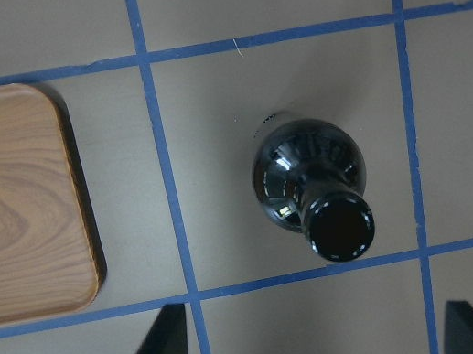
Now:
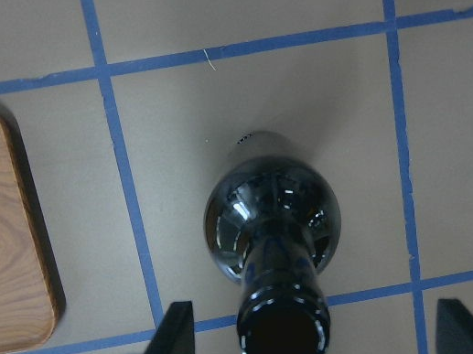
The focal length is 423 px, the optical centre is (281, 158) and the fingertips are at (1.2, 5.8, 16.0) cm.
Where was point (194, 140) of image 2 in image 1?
[224, 121]
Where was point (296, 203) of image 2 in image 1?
[331, 154]
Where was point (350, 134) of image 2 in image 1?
[363, 114]
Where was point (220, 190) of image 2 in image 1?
[263, 152]
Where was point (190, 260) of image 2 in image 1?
[220, 229]
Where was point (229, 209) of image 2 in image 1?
[273, 164]
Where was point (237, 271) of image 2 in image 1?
[283, 213]
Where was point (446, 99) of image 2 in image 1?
[448, 82]
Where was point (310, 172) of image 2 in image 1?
[340, 131]
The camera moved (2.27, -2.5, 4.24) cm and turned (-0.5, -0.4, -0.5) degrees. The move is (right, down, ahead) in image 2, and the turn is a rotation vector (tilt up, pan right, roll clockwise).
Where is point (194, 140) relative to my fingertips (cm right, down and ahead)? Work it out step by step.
Match in image 1: (224, 121)
Lens distortion: small
Corrected for the turn = (224, 121) rotated by (0.5, 0.4, 0.5) degrees = (227, 117)
Shift in x = 227 − 194 = 33 px
Pixels from centre = 227 − 281 = -54 px
Depth = (focal length × move right − pixels from centre × move ahead) ÷ shift = (423 × 2.27 − (-54) × 4.24) ÷ 33 = (960.21 − (-228.96)) ÷ 33 = 1189.17 ÷ 33 = 36.0 cm
Right of the camera = (x − centre x) × depth ÷ focal length = (194 − 281) × 36.0 ÷ 423 = -7.4 cm
Down from the camera = (y − centre y) × depth ÷ focal length = (140 − 158) × 36.0 ÷ 423 = -1.5 cm
Offset = (right, down, depth) − fingertips = (-7.4, -1.5, 36.0) − (1.2, 5.8, 16.0) = (-8.6, -7.3, 20.0) cm
Between the fingers? no
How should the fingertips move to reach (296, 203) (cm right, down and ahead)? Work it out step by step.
Match in image 1: (331, 154)
Lens distortion: small
Corrected for the turn = (331, 154) rotated by (0.5, 0.4, 0.5) degrees = (334, 151)
Shift in y = 151 − 203 = -52 px
Pixels from centre = 151 − 158 = -7 px
Depth = (focal length × move down − pixels from centre × move ahead) ÷ shift = (423 × (-2.5) − (-7) × 4.24) ÷ (-52) = (-1057.5 − (-29.68)) ÷ (-52) = -1027.82 ÷ (-52) = 19.8 cm
Right of the camera = (x − centre x) × depth ÷ focal length = (296 − 281) × 19.8 ÷ 423 = 0.7 cm
Down from the camera = (y − centre y) × depth ÷ focal length = (203 − 158) × 19.8 ÷ 423 = 2.1 cm
Offset = (right, down, depth) − fingertips = (0.7, 2.1, 19.8) − (1.2, 5.8, 16.0) = (-0.5, -3.7, 3.8) cm
Between the fingers? no
